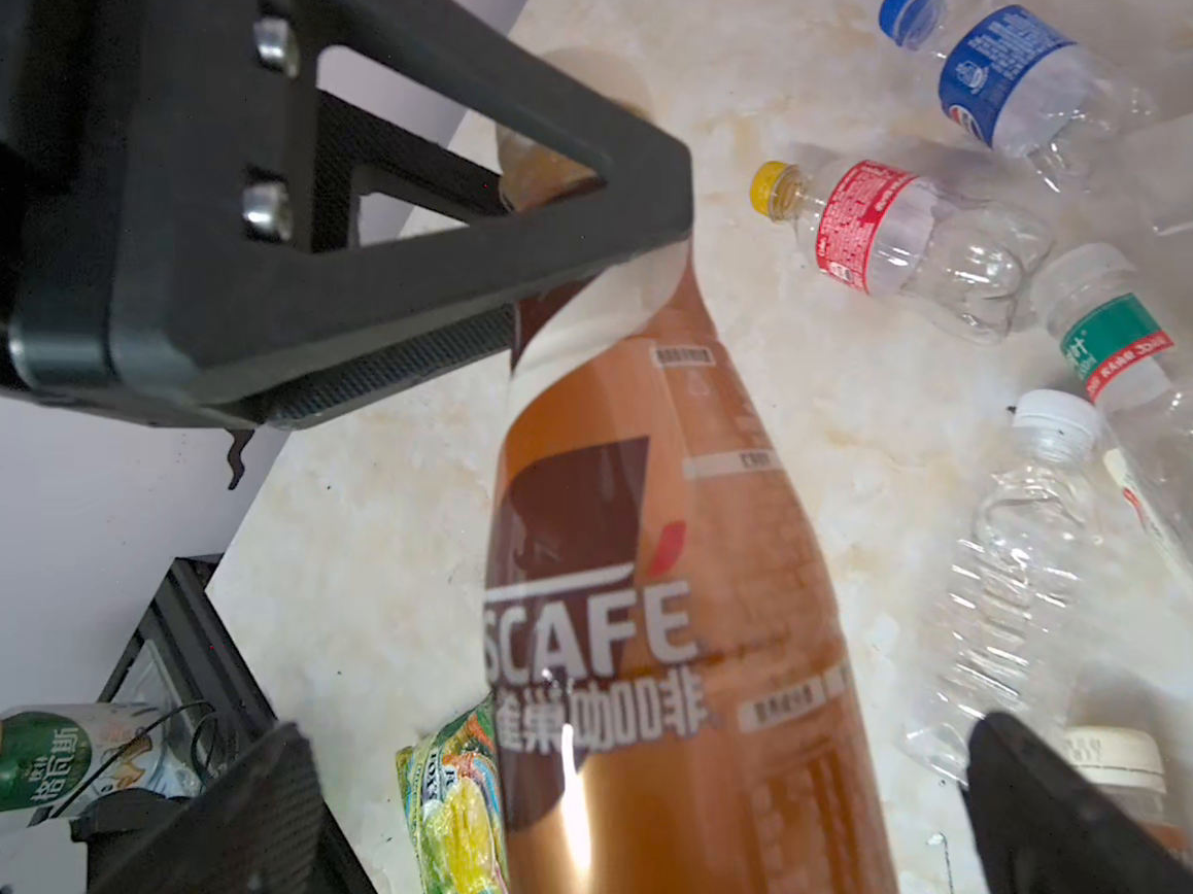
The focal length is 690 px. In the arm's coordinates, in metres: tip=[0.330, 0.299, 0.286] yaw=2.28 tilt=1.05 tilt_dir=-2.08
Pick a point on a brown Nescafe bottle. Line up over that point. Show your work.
Brown Nescafe bottle: pixel (691, 800)
Spot straight below the gripper: (630, 755)
Error right in the image ≈ 0.013 m
Error up in the image ≈ -0.005 m
Image right, in the arm's axes = (cos(yaw), sin(yaw)) = (cos(2.28), sin(2.28)) = (-0.651, 0.759)
Image up, in the arm's axes = (-sin(yaw), cos(yaw)) = (-0.759, -0.651)
Move = error right · image right + error up · image up = 0.013 · (-0.651, 0.759) + (-0.005) · (-0.759, -0.651) = (-0.005, 0.013) m
Goal = tip + move = (0.330, 0.299) + (-0.005, 0.013) = (0.325, 0.312) m
Length of the move = √((-0.005)² + 0.013²) = 0.014 m
Already lined up (within 0.02 m)? 0.014 < 0.02, so yes
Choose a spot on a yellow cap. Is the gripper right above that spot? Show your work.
Yellow cap: pixel (774, 170)
Spot straight below the gripper: (630, 755)
Error right in the image ≈ -0.031 m (measured in the arm's xy plane; from this camera angle, the point appears right of the landing spot)
Error up in the image ≈ 0.276 m
Image right, in the arm's axes = (cos(yaw), sin(yaw)) = (cos(2.28), sin(2.28)) = (-0.651, 0.759)
Image up, in the arm's axes = (-sin(yaw), cos(yaw)) = (-0.759, -0.651)
Move = error right · image right + error up · image up = -0.031 · (-0.651, 0.759) + 0.276 · (-0.759, -0.651) = (-0.189, -0.203) m
Goal = tip + move = (0.330, 0.299) + (-0.189, -0.203) = (0.141, 0.096) m
Length of the move = √((-0.189)² + (-0.203)²) = 0.277 m
Lined up (within 0.02 m)? 0.277 ≥ 0.02, so no
